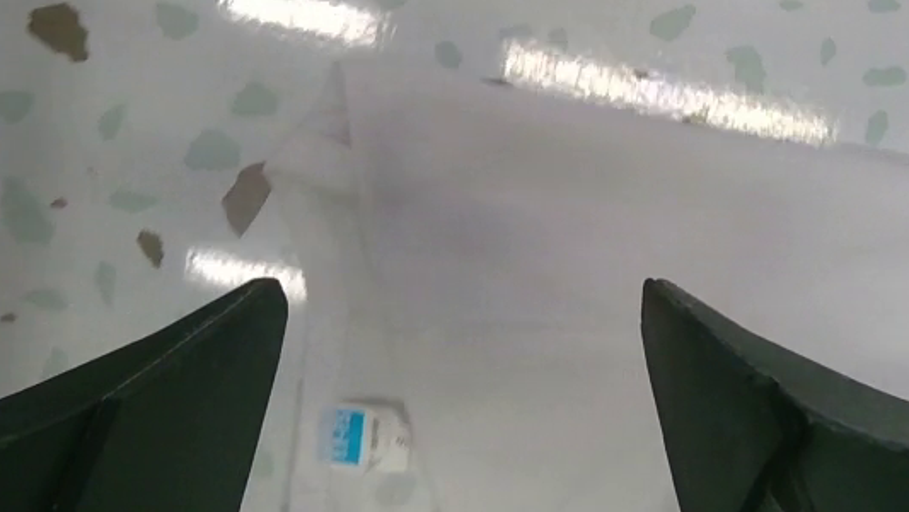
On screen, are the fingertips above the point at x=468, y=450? yes
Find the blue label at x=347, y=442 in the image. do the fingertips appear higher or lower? higher
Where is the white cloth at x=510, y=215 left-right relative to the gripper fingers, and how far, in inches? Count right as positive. 0.5
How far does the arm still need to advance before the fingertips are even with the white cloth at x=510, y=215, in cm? 5.5
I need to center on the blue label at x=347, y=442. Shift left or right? left
